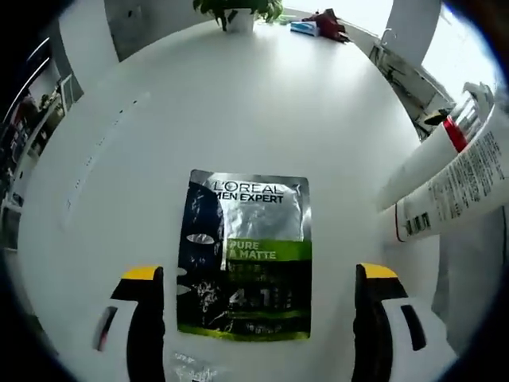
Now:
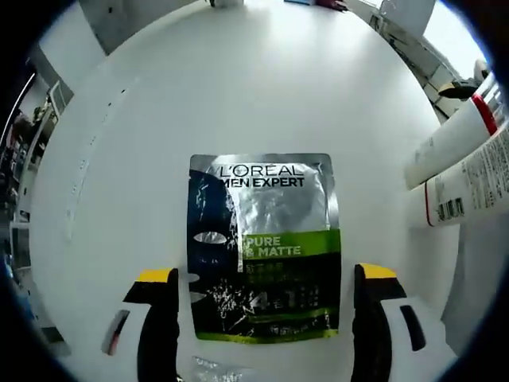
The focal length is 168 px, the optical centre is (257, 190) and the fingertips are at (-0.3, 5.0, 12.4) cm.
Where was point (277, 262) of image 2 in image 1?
[256, 264]
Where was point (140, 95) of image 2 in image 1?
[149, 108]
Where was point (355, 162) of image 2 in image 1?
[331, 186]
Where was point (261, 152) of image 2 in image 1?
[250, 173]
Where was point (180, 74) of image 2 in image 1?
[188, 95]
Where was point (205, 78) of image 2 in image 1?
[210, 102]
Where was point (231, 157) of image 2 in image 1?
[224, 174]
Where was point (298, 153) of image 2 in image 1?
[280, 175]
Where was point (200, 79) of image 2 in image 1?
[206, 103]
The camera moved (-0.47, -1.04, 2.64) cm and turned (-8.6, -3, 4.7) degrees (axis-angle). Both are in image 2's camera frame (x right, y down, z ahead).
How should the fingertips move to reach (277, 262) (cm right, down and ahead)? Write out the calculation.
In image 1: (256, 264)
Lens distortion: small
Without the rotation = (256, 264) rotated by (8.6, 3, -4.7) degrees = (269, 235)
Parallax in y = 235 − 262 = -27 px
Pixels from centre = 235 − 190 = 45 px
Depth = (focal length × move down − pixels from centre × move ahead) / parallax = (168 × (-1.04) − 45 × 2.64) / (-27) = (-174.72 − 118.8) / (-27) = -293.52 / (-27) = 10.9 cm
Right of the camera ≈ 1.4 cm
Down from the camera ≈ 5.0 cm
Offset = (right, down, depth) − fingertips = (1.4, 5.0, 10.9) − (-0.3, 5.0, 12.4) = (1.7, 0.0, -1.5) cm
Between the fingers? yes
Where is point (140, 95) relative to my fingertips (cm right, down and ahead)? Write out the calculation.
In image 1: (149, 108)
Lens distortion: too large to triangulate
Depth ≈ 17.6 cm
Right of the camera ≈ -17.6 cm
Down from the camera ≈ -14.2 cm
Offset = (right, down, depth) − fingertips = (-17.6, -14.2, 17.6) − (-0.3, 5.0, 12.4) = (-17.3, -19.2, 5.2) cm
Between the fingers? no
